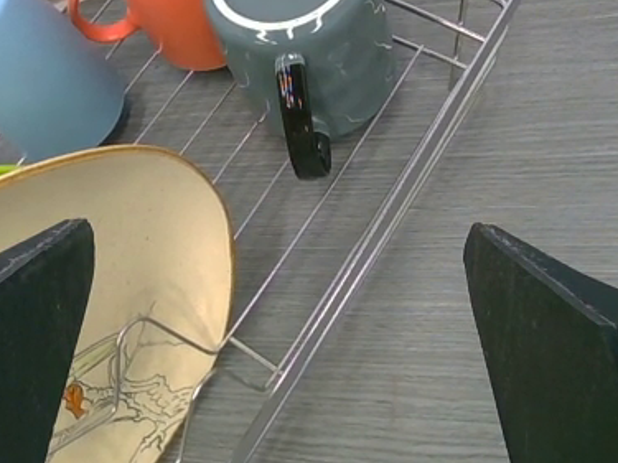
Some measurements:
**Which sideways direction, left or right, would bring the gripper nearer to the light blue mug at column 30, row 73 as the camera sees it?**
left

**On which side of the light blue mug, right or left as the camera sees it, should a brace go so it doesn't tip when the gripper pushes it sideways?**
left

